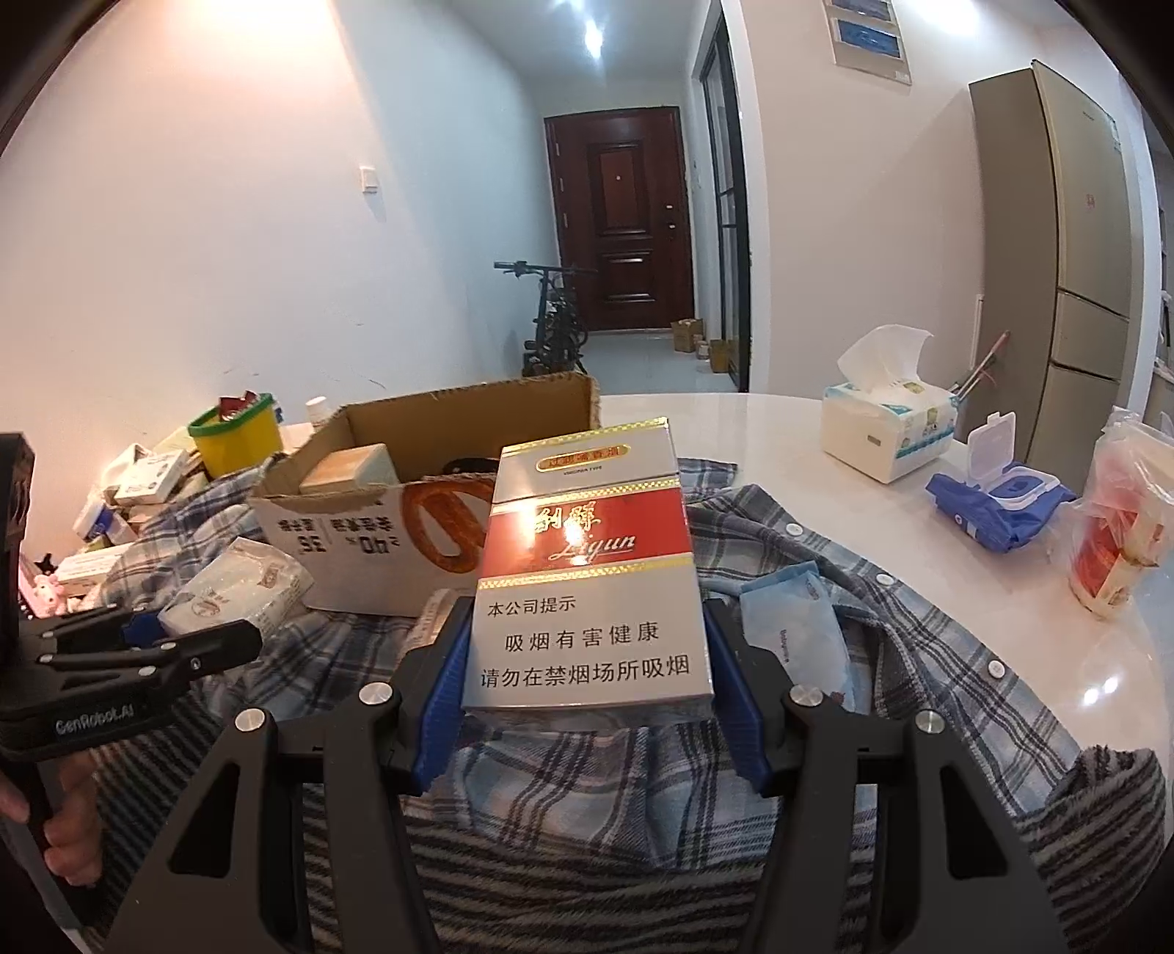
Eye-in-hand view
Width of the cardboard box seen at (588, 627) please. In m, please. Approximately 0.054 meters.
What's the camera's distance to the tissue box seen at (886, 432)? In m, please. Approximately 0.317 meters.
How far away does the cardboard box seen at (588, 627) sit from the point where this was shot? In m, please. Approximately 0.097 meters.
